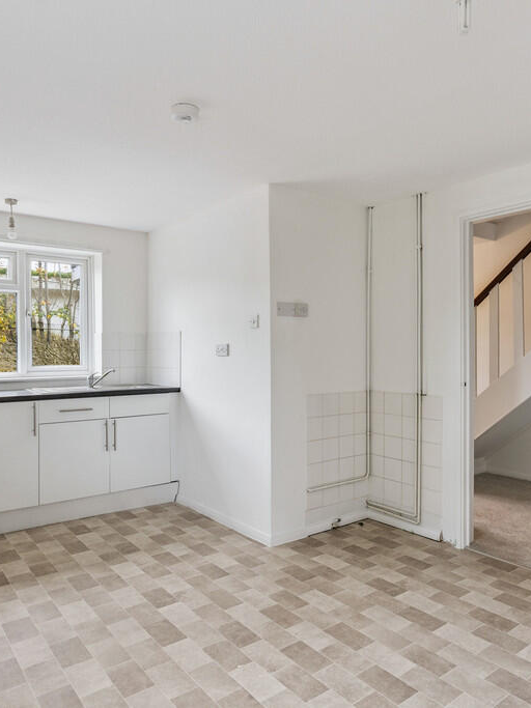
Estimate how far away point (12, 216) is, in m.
3.478
